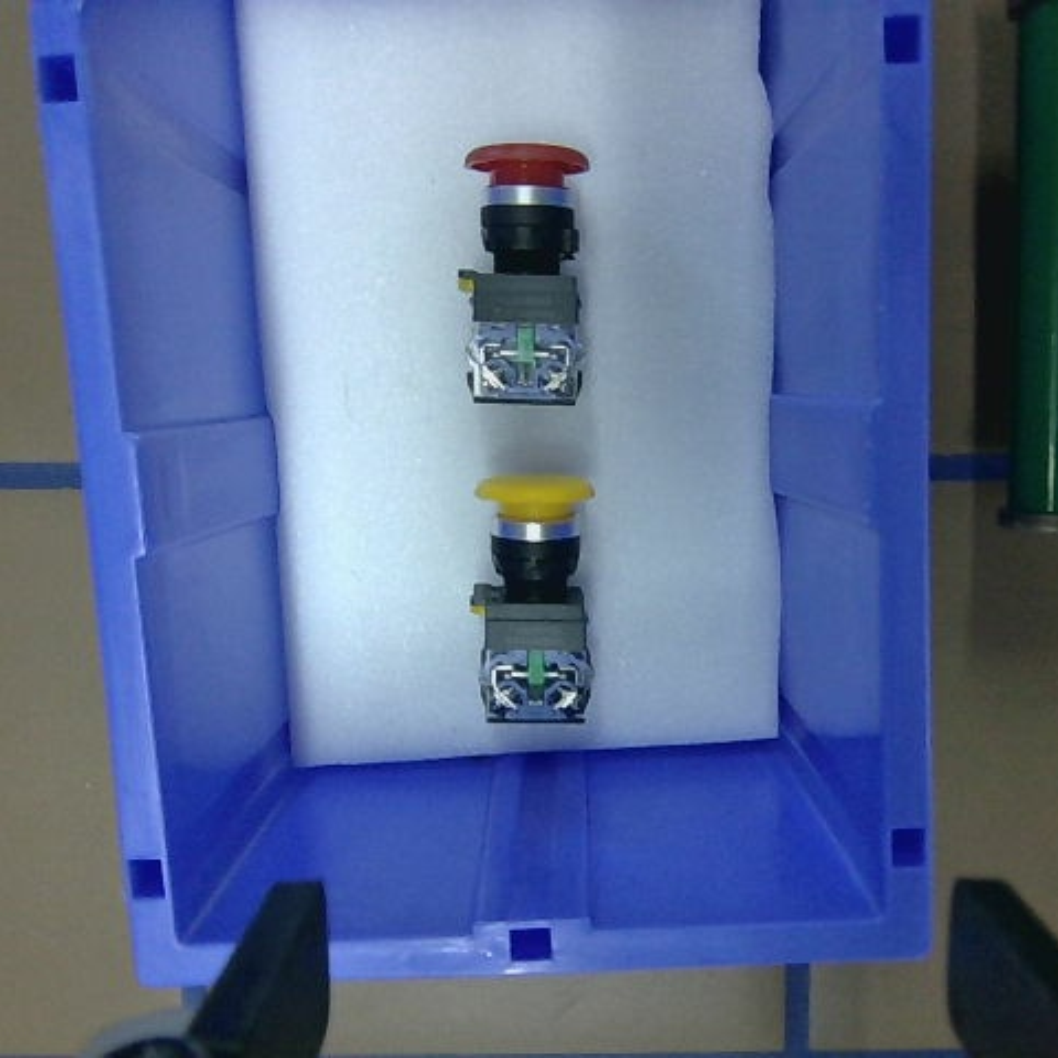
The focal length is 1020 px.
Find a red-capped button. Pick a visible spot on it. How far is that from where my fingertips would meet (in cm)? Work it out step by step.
Where the fingertips would meet: at (647, 899), depth ≈ 16.0 cm
Red-capped button: at (510, 164), depth ≈ 30.3 cm
Ahead = object depth - fingertip depth = 30.3 - 16.0 = 14.3 cm
Right of the fingertips ≈ -2.9 cm
Down from the fingertips ≈ -16.7 cm
Total distance = √(ahead² + right² + down²) = √(14.3² + (-2.9)² + (-16.7)²) = 22.2 cm
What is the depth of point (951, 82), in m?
0.360
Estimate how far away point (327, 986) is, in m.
0.147
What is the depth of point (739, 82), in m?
0.328
